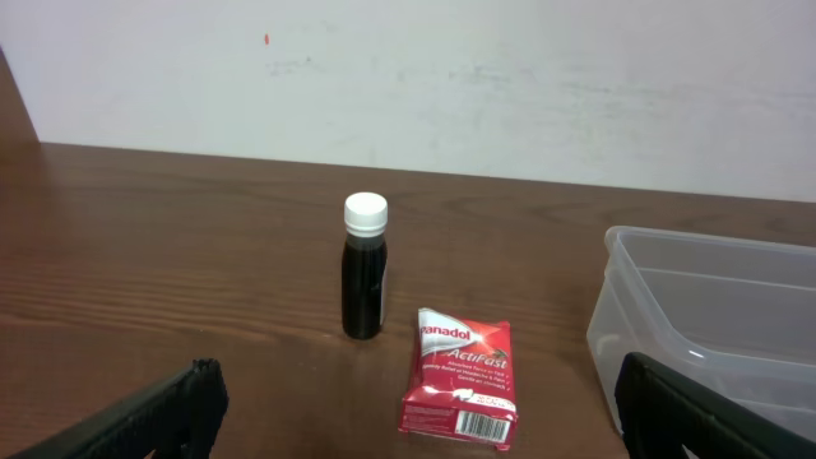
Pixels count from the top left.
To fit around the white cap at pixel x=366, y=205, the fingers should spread 3 centimeters.
